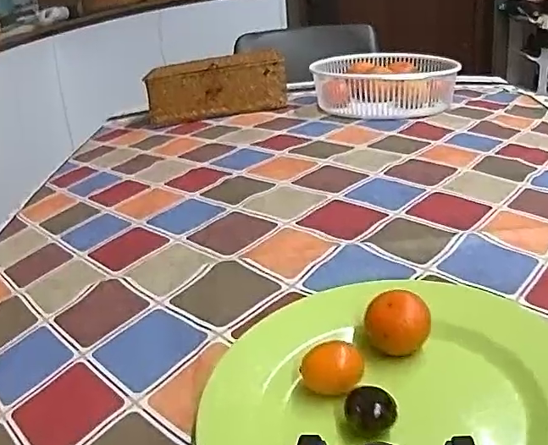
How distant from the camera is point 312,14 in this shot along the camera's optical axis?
226.7 cm

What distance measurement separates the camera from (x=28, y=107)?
1.61 m

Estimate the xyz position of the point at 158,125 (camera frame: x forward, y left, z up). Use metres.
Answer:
(0.950, 0.218, 0.184)

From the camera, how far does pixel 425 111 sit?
83.1cm

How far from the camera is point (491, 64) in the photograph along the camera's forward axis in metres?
2.19

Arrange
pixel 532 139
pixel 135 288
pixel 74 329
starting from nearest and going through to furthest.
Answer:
pixel 74 329 → pixel 135 288 → pixel 532 139

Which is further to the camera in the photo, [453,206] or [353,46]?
[353,46]

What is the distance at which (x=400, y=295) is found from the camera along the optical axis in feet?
1.00

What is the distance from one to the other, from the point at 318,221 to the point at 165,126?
1.758 ft

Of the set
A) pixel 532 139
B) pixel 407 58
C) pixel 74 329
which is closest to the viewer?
pixel 74 329

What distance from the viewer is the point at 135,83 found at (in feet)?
6.40

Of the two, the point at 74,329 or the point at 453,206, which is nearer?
the point at 74,329

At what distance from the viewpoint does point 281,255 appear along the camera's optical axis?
44.3 cm

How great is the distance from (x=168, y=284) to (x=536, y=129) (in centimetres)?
61.2

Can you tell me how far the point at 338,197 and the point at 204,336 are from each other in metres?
0.24

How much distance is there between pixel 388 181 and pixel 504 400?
1.142 ft

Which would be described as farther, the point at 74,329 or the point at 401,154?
the point at 401,154

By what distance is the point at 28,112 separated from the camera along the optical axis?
161.3 centimetres

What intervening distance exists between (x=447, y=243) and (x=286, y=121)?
0.48m

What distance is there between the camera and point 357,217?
49.7cm

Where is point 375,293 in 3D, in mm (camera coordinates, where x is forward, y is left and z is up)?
(345, -69, -48)

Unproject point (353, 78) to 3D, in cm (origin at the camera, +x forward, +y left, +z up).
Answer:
(78.4, -11.5, 22.6)

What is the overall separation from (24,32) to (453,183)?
174.1 cm
